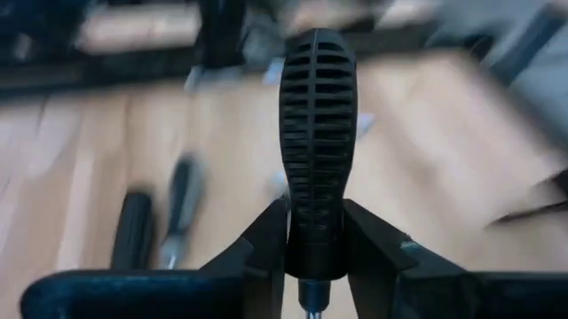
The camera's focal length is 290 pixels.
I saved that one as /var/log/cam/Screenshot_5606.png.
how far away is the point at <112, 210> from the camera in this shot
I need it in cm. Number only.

26.7

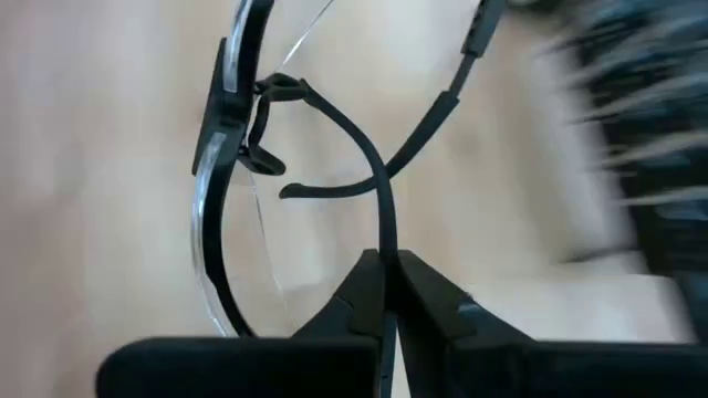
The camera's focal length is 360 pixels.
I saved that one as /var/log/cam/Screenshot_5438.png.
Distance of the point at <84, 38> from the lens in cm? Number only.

18.5

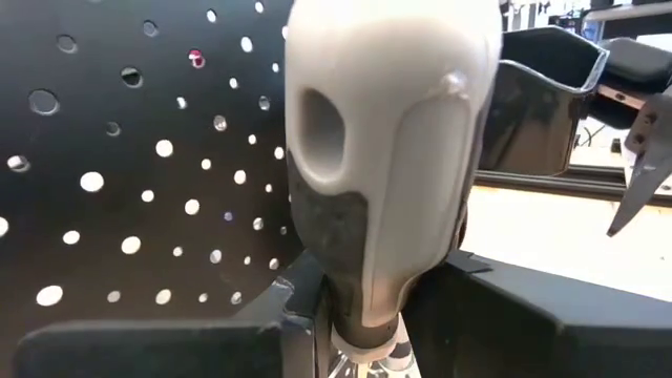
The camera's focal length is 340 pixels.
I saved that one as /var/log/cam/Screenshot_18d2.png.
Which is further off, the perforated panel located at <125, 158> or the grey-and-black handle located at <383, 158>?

perforated panel

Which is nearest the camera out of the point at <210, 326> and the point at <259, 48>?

point at <210, 326>

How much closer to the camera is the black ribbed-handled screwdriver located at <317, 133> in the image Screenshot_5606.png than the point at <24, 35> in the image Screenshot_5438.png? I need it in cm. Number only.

9.0

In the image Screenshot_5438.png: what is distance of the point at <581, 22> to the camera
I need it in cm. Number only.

30.5

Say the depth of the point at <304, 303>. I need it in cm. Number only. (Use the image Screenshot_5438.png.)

19.9

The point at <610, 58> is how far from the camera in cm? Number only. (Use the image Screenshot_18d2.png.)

20.7

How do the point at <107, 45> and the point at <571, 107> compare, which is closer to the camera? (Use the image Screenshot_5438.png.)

point at <107, 45>

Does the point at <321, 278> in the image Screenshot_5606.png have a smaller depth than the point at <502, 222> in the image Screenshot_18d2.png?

yes

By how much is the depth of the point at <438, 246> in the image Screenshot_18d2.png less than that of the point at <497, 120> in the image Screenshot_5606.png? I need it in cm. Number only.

31.7

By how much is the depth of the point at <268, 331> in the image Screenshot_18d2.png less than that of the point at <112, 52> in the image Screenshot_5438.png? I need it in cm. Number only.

15.4

